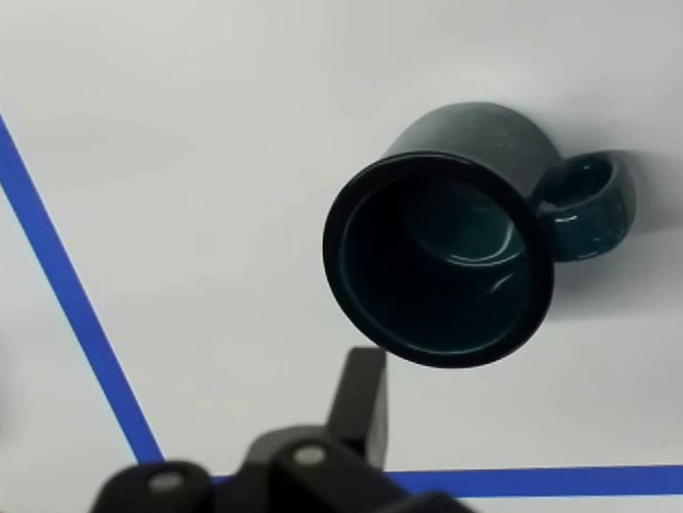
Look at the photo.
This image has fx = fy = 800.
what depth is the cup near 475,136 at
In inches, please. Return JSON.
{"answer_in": 13.7}

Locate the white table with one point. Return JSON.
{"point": [199, 86]}

